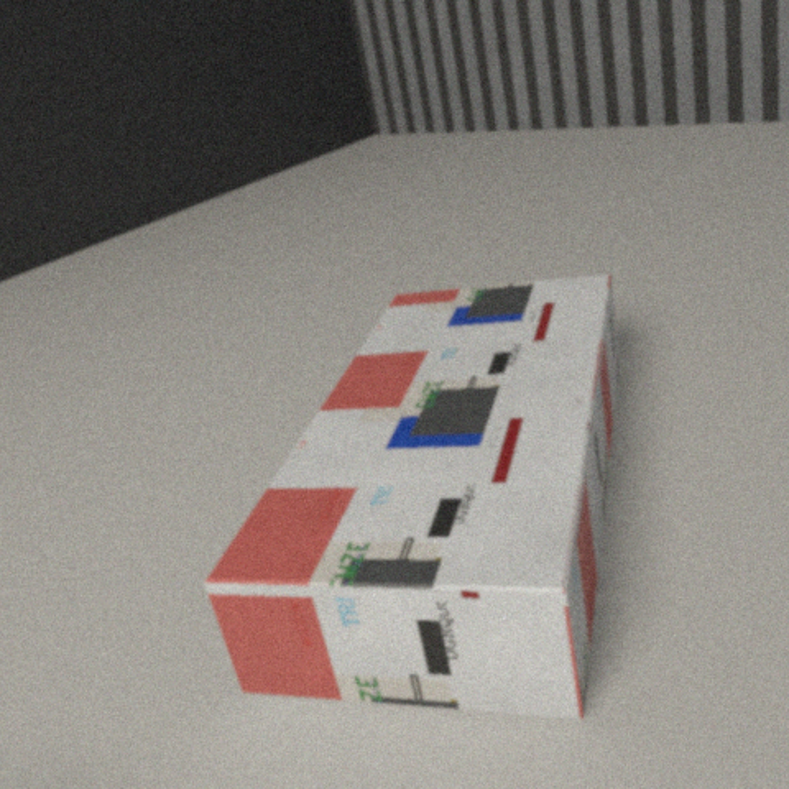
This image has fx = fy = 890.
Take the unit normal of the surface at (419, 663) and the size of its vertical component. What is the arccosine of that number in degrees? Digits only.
90

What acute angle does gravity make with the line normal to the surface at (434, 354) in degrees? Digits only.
0

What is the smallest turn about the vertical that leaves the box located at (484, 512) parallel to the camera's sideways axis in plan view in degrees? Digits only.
75

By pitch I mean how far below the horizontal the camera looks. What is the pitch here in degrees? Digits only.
26

